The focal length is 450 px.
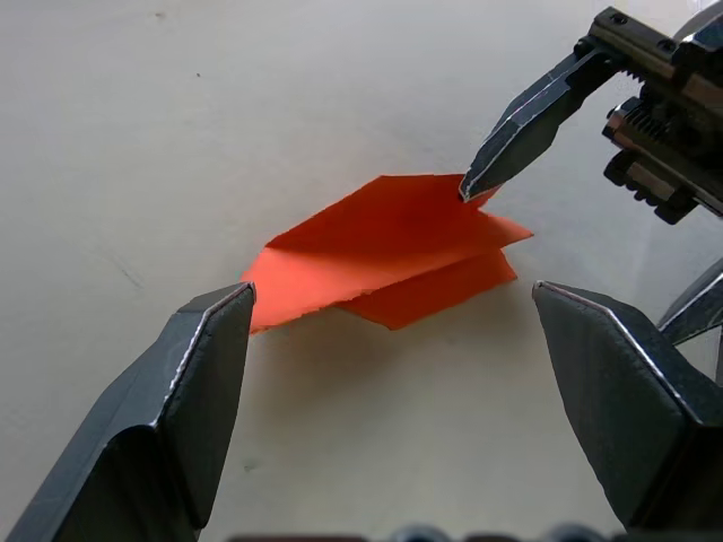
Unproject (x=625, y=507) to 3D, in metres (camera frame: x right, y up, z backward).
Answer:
(0.042, -0.038, -0.069)

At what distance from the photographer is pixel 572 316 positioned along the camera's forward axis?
0.285ft

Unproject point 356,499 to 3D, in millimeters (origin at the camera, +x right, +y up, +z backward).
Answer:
(-1, -71, -137)

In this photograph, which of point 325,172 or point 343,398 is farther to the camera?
point 325,172

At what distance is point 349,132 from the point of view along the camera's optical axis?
0.23 meters

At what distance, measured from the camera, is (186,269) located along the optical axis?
163 mm

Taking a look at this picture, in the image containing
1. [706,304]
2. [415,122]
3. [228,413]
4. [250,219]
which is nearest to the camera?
[228,413]

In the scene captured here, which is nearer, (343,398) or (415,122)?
(343,398)

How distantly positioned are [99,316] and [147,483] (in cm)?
10.5

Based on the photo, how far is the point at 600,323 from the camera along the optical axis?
0.08 meters

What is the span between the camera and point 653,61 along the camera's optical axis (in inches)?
5.82

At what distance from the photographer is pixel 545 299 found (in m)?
0.10

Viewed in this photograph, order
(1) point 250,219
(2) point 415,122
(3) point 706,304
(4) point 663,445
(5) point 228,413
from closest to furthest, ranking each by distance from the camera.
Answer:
1. (4) point 663,445
2. (5) point 228,413
3. (3) point 706,304
4. (1) point 250,219
5. (2) point 415,122

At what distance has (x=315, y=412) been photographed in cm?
14.9

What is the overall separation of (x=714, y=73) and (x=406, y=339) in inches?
5.17

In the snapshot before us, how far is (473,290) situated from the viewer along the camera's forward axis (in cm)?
19.3

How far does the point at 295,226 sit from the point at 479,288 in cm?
8.4

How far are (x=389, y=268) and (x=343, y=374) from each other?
44mm

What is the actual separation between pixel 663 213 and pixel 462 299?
8.5cm

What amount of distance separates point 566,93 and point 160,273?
0.538 feet

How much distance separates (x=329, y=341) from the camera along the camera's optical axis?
16.4cm

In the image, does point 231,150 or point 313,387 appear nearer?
point 313,387

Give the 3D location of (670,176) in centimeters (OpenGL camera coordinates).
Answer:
(11.3, 3.4, -16.0)
